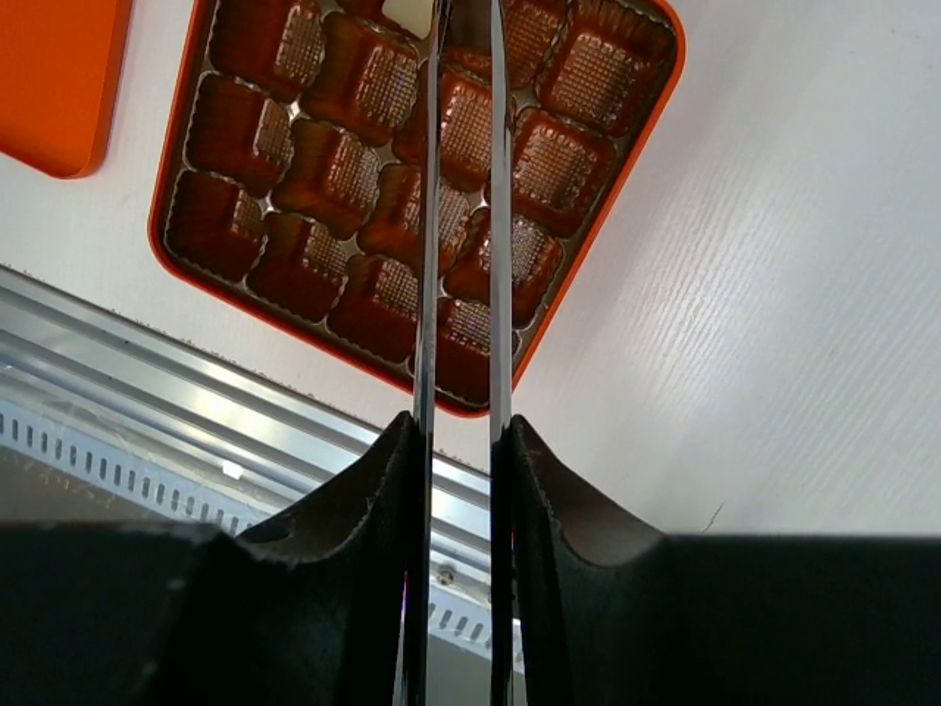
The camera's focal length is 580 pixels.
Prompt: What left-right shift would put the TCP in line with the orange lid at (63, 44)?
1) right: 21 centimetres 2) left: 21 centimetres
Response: 2

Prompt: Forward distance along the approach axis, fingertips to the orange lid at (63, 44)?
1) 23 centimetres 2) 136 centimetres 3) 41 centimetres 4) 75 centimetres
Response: 1

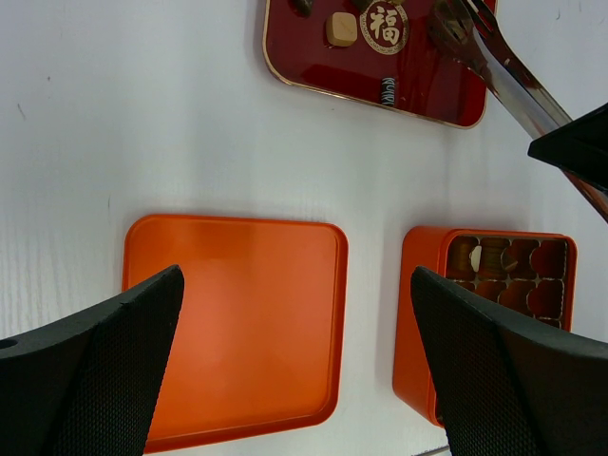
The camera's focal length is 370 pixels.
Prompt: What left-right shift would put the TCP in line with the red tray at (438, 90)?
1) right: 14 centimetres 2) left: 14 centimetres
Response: 1

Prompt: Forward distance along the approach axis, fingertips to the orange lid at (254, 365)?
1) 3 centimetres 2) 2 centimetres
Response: 1

